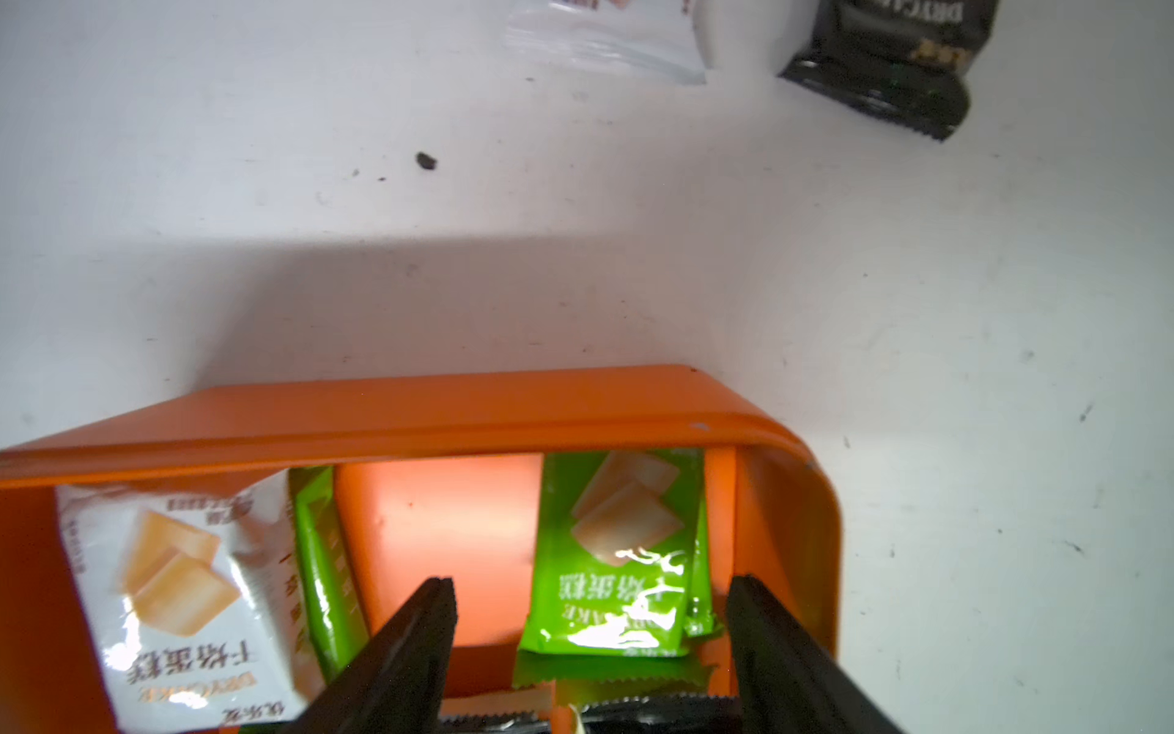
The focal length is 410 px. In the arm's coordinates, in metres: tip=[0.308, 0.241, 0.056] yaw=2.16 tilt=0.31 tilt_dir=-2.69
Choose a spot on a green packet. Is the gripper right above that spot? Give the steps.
Green packet: at (609, 553)
Spot straight below the gripper: (586, 541)
Gap right in the picture ≈ 0.006 m
Gap up in the picture ≈ -0.003 m
Picture right, in the arm's axes = (cos(yaw), sin(yaw)) = (cos(2.16), sin(2.16)) = (-0.556, 0.831)
Picture up, in the arm's axes = (-sin(yaw), cos(yaw)) = (-0.831, -0.556)
Move = gap right × picture right + gap up × picture up = 0.006 × (-0.556, 0.831) + (-0.003) × (-0.831, -0.556) = (-0.001, 0.007) m
Target = tip + move = (0.308, 0.241) + (-0.001, 0.007) = (0.307, 0.248) m
Distance to move = √((-0.001)² + 0.007²) = 0.007 m
Lined up (within 0.02 m)? 0.007 < 0.02, so yes
